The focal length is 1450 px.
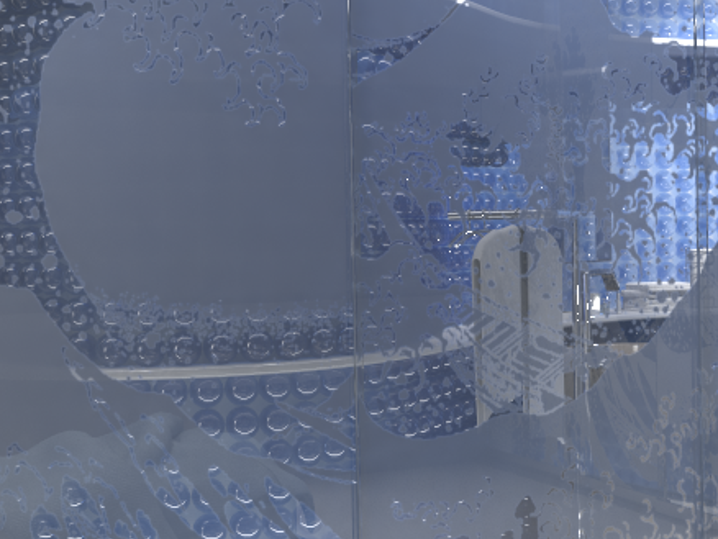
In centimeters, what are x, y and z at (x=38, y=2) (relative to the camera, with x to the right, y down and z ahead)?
(-74, -62, 344)

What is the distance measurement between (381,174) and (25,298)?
0.94 metres

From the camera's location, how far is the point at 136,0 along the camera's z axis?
3524 millimetres

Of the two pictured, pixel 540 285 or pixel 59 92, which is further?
pixel 540 285

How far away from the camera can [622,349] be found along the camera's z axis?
4029mm

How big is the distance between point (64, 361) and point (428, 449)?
3.17 ft

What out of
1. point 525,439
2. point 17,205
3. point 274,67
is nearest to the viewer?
point 17,205

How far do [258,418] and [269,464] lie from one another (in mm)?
121

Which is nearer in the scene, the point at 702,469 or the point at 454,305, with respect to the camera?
the point at 454,305

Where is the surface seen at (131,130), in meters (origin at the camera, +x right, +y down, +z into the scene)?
(-0.54, -0.33, 3.53)

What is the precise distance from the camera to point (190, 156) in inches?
141

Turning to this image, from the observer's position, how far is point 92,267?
350 cm

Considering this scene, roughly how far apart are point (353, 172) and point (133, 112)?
1.87 feet

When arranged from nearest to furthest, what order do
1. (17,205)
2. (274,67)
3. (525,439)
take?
(17,205), (274,67), (525,439)

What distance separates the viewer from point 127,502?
11.6 feet

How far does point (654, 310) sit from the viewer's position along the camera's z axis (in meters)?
4.07

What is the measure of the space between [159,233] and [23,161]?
0.36m

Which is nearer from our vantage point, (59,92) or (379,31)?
(59,92)

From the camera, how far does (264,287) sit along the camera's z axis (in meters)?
3.66

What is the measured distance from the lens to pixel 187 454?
11.8 feet

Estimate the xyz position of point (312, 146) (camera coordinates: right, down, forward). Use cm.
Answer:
(-12, -31, 370)

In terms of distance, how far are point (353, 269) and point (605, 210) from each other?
0.77 metres

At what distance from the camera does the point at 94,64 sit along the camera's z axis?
349cm
